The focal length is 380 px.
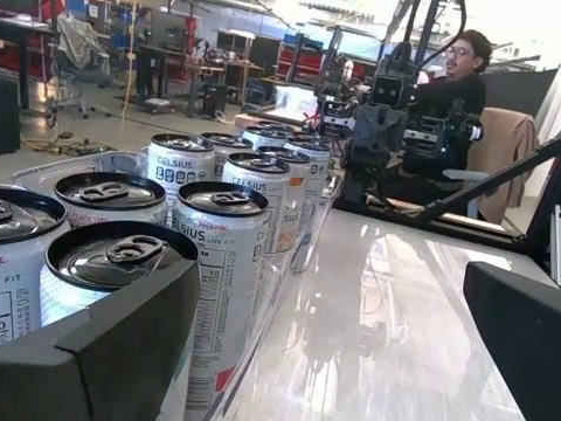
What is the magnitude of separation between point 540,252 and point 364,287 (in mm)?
464

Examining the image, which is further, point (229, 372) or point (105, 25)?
point (105, 25)

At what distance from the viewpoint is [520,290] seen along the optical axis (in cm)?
8.2

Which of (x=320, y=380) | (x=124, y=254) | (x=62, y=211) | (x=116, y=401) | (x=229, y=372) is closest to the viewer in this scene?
(x=116, y=401)

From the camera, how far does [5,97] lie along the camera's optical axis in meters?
3.337

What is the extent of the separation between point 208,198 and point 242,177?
0.249 feet

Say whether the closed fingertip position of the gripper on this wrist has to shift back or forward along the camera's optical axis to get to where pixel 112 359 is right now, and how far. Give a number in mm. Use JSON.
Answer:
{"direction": "back", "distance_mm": 40}

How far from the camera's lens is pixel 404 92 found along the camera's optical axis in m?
0.562

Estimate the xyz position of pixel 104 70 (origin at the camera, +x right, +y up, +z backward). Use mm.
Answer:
(-2091, 1666, -4634)

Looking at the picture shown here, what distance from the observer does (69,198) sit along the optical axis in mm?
193

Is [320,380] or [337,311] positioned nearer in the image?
[320,380]

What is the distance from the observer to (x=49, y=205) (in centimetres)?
18.2

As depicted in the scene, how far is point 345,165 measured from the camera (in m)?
0.754

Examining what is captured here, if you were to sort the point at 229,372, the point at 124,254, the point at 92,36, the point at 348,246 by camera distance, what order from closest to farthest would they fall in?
1. the point at 124,254
2. the point at 229,372
3. the point at 348,246
4. the point at 92,36

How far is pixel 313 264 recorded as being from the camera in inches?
20.31

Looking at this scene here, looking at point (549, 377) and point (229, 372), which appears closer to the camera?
point (549, 377)

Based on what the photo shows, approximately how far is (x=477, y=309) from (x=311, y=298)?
1.142ft

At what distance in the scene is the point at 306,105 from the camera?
2.162m

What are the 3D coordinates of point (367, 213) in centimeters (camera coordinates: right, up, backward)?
(18.0, -0.6, -77.3)

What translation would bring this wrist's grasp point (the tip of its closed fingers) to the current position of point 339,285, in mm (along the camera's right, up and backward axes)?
(59, -76, -368)

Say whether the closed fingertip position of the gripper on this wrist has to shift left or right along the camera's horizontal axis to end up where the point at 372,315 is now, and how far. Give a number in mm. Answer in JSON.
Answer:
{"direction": "right", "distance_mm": 88}

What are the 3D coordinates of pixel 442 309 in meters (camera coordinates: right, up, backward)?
(0.203, -0.124, -0.461)

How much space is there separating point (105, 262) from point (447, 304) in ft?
1.441

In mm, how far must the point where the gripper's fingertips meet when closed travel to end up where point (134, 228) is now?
110

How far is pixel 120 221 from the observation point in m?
0.177

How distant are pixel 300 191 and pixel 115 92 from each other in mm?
5018

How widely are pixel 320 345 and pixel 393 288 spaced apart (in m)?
0.171
